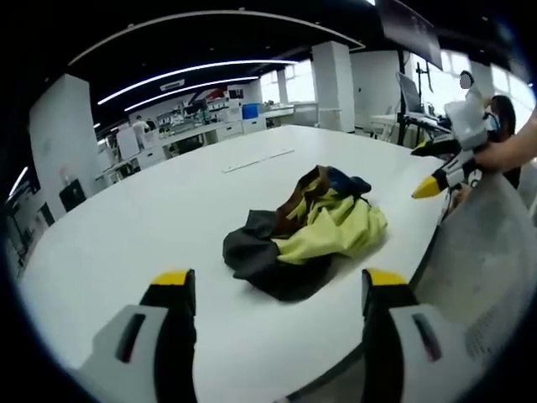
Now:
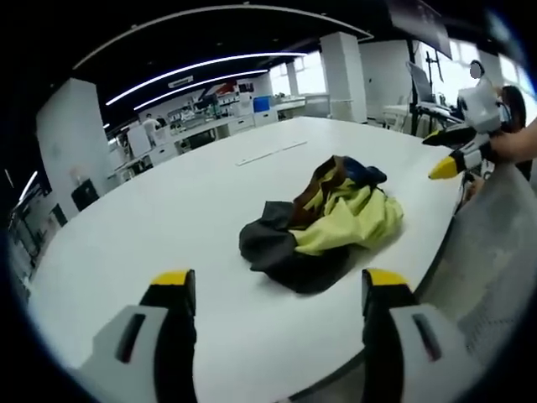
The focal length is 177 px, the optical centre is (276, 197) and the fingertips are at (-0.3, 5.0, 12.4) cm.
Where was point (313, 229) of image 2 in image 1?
[295, 238]
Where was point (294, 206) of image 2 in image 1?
[277, 215]
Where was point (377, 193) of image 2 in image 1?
[360, 203]
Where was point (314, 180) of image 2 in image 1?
[298, 190]
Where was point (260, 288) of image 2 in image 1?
[243, 295]
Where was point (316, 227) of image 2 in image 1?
[299, 236]
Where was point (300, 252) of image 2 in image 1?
[283, 261]
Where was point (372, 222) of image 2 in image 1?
[355, 231]
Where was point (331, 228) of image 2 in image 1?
[313, 238]
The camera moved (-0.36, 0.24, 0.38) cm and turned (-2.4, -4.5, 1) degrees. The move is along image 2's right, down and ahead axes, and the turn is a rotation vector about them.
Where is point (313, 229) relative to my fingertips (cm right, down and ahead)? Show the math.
Match in image 1: (295, 238)
Lens distortion: small
With the camera's turn undone = (295, 238) rotated by (2.4, 4.5, -1) degrees = (310, 230)
Shift in x = 310 - 313 = -3 px, too small to triangulate
Depth: about 22.2 cm
Right of the camera = (x - centre x) * depth / focal length = (313 - 276) * 22.2 / 177 = 4.6 cm
Down from the camera = (y - centre y) * depth / focal length = (229 - 197) * 22.2 / 177 = 4.0 cm
From the fingertips = (right, down, depth) - fingertips = (4.6, 4.0, 22.2) - (-0.3, 5.0, 12.4) = (4.9, -1.0, 9.8) cm
Between the fingers? no
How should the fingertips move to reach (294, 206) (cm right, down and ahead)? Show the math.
Match in image 1: (277, 215)
Lens distortion: small
With the camera's turn undone = (277, 215) rotated by (2.4, 4.5, -1) degrees = (291, 207)
Shift in x = 291 - 294 = -3 px, too small to triangulate
Depth: about 26.0 cm
Right of the camera = (x - centre x) * depth / focal length = (294 - 276) * 26.0 / 177 = 2.6 cm
Down from the camera = (y - centre y) * depth / focal length = (206 - 197) * 26.0 / 177 = 1.3 cm
From the fingertips = (right, down, depth) - fingertips = (2.6, 1.3, 26.0) - (-0.3, 5.0, 12.4) = (2.9, -3.7, 13.6) cm
Between the fingers? no
